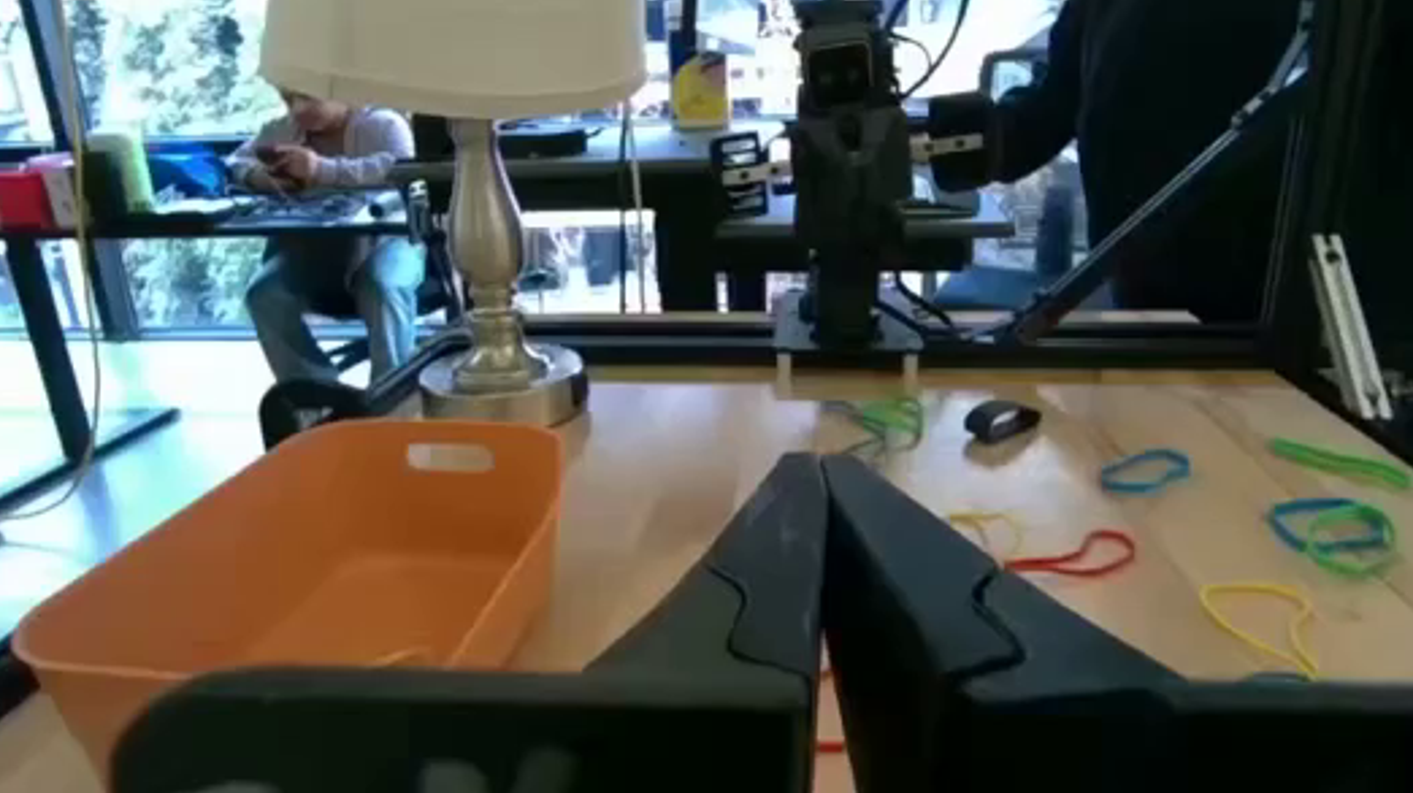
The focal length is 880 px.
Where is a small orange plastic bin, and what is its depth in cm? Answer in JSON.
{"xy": [361, 556], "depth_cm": 46.3}
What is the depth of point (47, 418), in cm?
336.8
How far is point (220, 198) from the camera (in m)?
2.499
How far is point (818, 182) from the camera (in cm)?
56.3
